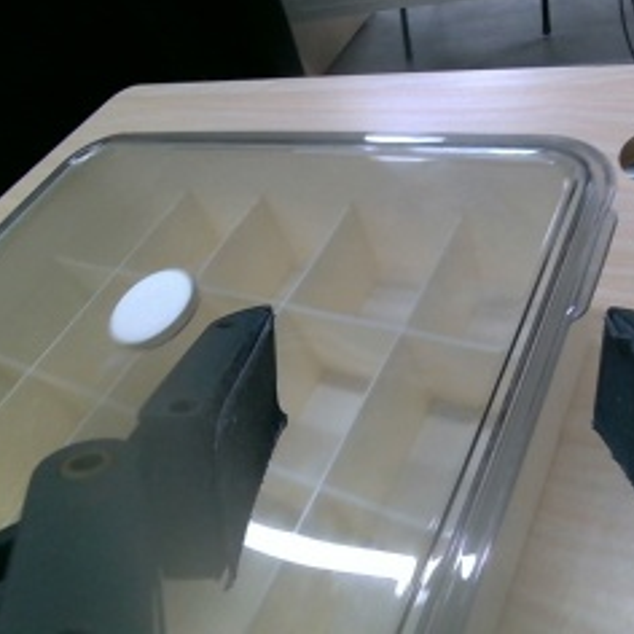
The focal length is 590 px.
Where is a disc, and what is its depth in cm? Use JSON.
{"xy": [151, 307], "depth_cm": 21.6}
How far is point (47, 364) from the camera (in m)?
0.273
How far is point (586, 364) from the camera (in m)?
0.238
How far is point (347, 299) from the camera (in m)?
0.280
